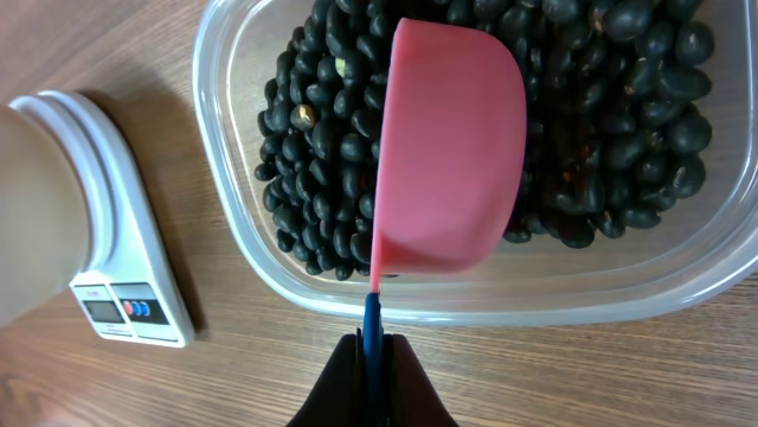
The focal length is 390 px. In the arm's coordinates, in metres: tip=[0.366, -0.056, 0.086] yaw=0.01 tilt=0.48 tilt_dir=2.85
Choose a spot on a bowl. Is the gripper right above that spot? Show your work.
Bowl: at (643, 274)
Spot straight below the gripper: (416, 301)
Offset right in the image ≈ 0.055 m
Offset up in the image ≈ 0.021 m
Image right, in the arm's axes = (cos(yaw), sin(yaw)) = (cos(0.01), sin(0.01)) = (1.000, 0.010)
Image up, in the arm's axes = (-sin(yaw), cos(yaw)) = (-0.010, 1.000)
Move = offset right * image right + offset up * image up = 0.055 * (1.000, 0.010) + 0.021 * (-0.010, 1.000) = (0.055, 0.022) m
New position = tip + move = (0.366, -0.056) + (0.055, 0.022) = (0.421, -0.034) m
Distance to move = sqrt(0.055^2 + 0.022^2) = 0.059 m
Lined up (within 0.02 m)? 0.059 >= 0.02, so no
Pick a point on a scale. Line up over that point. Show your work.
Scale: at (124, 291)
Spot straight below the gripper: (416, 301)
Offset right in the image ≈ -0.278 m
Offset up in the image ≈ -0.093 m (measured in the arm's xy plane; from this camera angle, the point appears above the landing spot)
Image right, in the arm's axes = (cos(yaw), sin(yaw)) = (cos(0.01), sin(0.01)) = (1.000, 0.010)
Image up, in the arm's axes = (-sin(yaw), cos(yaw)) = (-0.010, 1.000)
Move = offset right * image right + offset up * image up = -0.278 * (1.000, 0.010) + (-0.093) * (-0.010, 1.000) = (-0.277, -0.096) m
New position = tip + move = (0.366, -0.056) + (-0.277, -0.096) = (0.089, -0.152) m
Distance to move = sqrt((-0.277)^2 + (-0.096)^2) = 0.293 m
Already lined up (within 0.02 m)? 0.293 >= 0.02, so no
